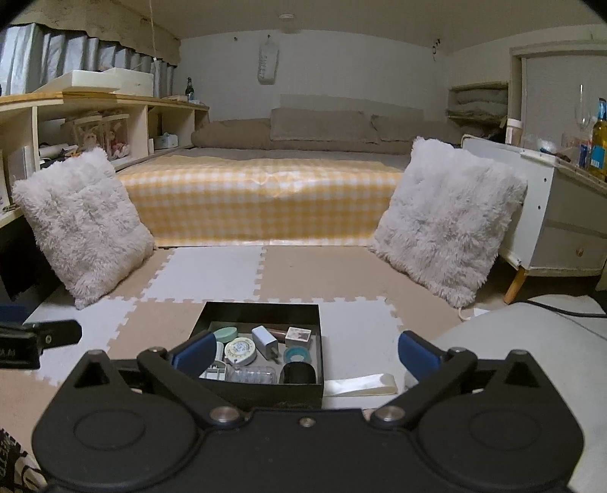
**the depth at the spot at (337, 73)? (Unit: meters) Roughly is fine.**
~1.79 m.

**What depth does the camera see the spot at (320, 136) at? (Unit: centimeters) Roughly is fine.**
~172 cm.

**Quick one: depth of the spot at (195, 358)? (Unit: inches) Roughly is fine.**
~4 in.

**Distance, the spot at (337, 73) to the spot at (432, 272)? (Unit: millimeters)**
~1875 mm.

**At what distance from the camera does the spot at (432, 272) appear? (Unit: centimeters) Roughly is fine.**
~62 cm.

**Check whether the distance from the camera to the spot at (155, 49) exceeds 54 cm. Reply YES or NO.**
YES.

